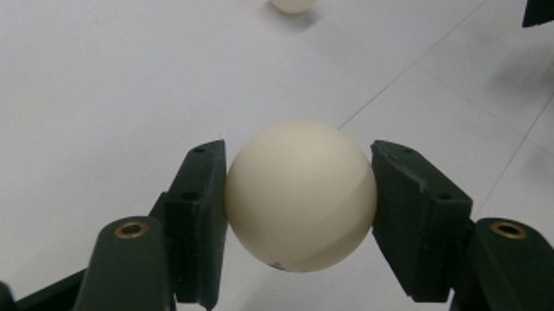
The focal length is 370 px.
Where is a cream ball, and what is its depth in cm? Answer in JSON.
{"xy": [301, 193], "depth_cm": 9.6}
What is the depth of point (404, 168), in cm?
9.4
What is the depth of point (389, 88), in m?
0.249
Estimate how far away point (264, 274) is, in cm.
16.3
